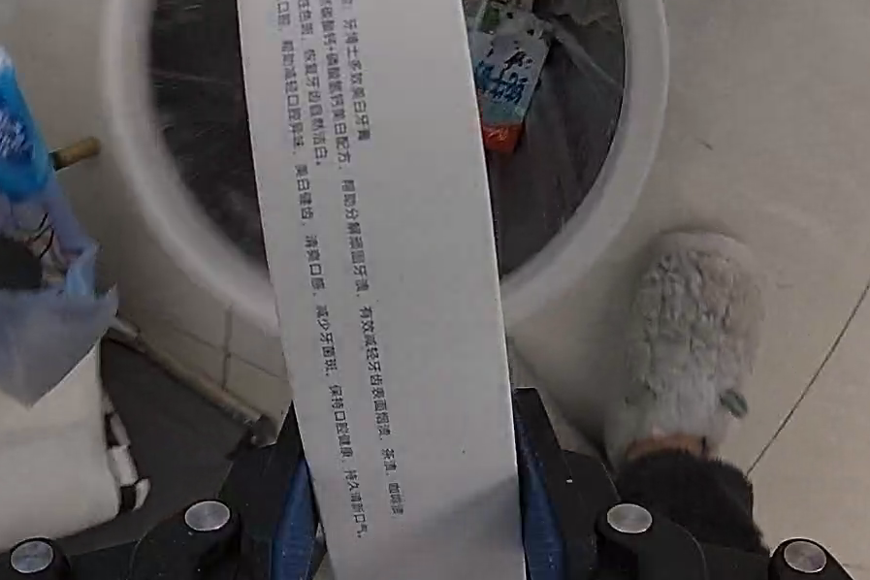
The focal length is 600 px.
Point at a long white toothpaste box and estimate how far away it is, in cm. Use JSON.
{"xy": [370, 135], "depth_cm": 10.5}
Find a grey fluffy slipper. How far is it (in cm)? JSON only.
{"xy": [689, 337], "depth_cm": 42.4}
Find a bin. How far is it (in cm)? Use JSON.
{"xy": [635, 78], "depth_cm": 19.7}
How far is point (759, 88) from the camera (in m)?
0.402
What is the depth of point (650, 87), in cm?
19.6
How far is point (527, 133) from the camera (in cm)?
34.5
